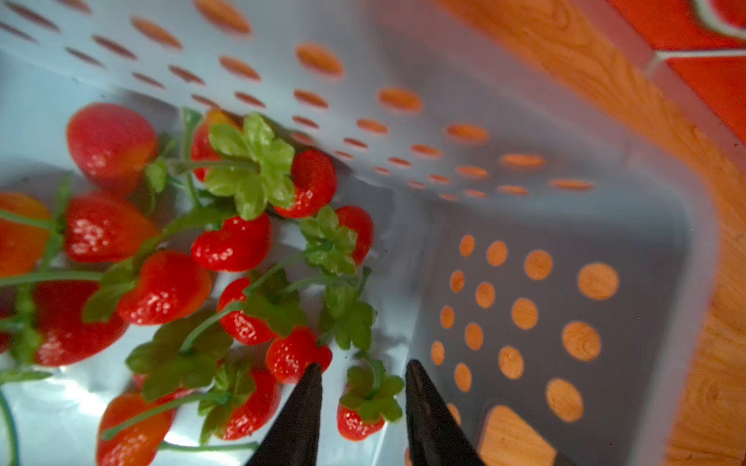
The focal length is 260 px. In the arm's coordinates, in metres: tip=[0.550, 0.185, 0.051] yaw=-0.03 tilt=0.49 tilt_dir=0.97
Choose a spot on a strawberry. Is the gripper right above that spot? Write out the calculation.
Strawberry: pixel (356, 426)
Where the gripper would land: (357, 353)
Error right in the picture ≈ -0.001 m
Error up in the picture ≈ -0.027 m
Picture right, in the arm's axes = (cos(yaw), sin(yaw)) = (cos(-0.03), sin(-0.03)) = (1.000, -0.030)
Picture up, in the arm's axes = (-sin(yaw), cos(yaw)) = (0.030, 1.000)
Move = error right · picture right + error up · picture up = -0.001 · (1.000, -0.030) + (-0.027) · (0.030, 1.000) = (-0.002, -0.027) m
New position = tip + move = (0.550, 0.185) + (-0.002, -0.027) = (0.548, 0.158) m
Distance to move = √((-0.002)² + (-0.027)²) = 0.027 m
Lined up (within 0.02 m)? 0.027 ≥ 0.02, so no
